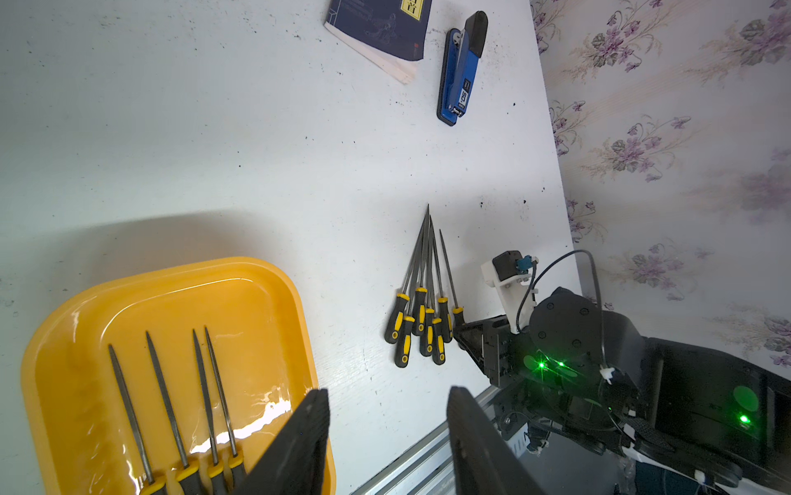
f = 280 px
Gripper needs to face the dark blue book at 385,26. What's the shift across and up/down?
0.6 centimetres left / 16.5 centimetres up
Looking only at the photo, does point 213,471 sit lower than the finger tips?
yes
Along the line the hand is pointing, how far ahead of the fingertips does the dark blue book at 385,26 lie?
39.9 centimetres
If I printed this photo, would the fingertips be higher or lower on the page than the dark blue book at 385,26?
lower
